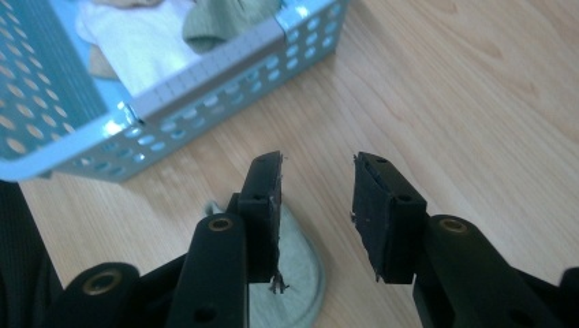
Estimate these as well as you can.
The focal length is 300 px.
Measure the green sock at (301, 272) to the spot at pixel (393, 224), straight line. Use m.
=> Around 0.131 m.
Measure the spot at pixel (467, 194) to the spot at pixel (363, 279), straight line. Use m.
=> Around 0.092 m.
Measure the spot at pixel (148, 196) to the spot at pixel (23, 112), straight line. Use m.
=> Around 0.083 m.
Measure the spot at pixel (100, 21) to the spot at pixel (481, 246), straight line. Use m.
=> Around 0.267 m.
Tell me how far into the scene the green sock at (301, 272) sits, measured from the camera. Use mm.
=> Roughly 191 mm.
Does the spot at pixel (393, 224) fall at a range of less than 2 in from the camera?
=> No
